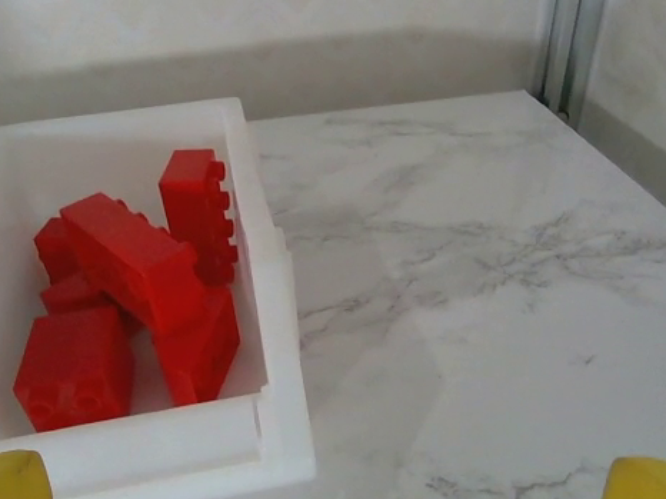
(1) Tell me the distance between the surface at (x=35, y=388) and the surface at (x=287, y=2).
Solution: Roughly 0.349 metres
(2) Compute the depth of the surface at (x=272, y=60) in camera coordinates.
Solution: Roughly 0.457 metres
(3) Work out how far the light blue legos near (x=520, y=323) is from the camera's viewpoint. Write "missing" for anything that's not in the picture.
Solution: missing
